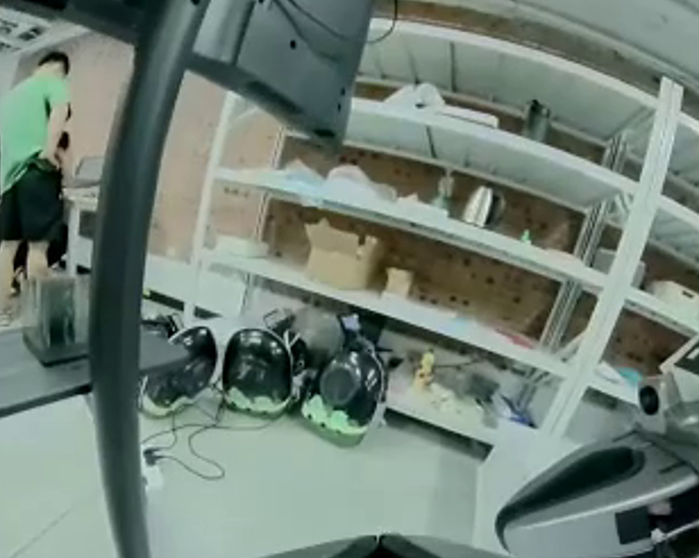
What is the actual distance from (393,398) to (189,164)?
7.553 feet

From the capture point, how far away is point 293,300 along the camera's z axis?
2.336 metres

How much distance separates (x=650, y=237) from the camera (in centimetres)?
169.0

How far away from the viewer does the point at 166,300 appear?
2654 millimetres

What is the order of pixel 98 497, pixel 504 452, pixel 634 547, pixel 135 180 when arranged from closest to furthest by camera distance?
pixel 634 547 → pixel 135 180 → pixel 98 497 → pixel 504 452

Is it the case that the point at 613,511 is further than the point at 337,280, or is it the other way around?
the point at 337,280

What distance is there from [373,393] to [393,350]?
31.37 inches

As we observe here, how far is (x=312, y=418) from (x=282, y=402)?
14.3cm

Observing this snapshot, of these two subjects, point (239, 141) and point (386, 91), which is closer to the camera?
point (386, 91)

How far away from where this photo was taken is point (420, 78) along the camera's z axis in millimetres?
1971

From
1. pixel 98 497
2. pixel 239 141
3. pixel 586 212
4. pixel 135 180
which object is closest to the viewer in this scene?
pixel 135 180

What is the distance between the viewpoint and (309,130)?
0.633 m

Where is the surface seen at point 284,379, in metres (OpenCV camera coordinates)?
(-0.272, 0.408, 1.359)

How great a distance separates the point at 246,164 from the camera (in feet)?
8.037

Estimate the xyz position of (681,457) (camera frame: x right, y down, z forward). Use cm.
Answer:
(16.6, 7.6, 11.0)

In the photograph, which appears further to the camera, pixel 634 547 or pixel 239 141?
pixel 239 141

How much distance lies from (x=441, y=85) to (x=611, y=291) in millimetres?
1493

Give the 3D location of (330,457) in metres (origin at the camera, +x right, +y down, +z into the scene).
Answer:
(-0.084, 0.697, 1.223)

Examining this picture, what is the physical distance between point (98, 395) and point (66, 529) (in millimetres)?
737

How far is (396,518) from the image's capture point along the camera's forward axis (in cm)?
94.6

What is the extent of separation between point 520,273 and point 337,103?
173.0cm

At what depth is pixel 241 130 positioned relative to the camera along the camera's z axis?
7.994 ft

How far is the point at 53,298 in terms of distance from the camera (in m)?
0.345
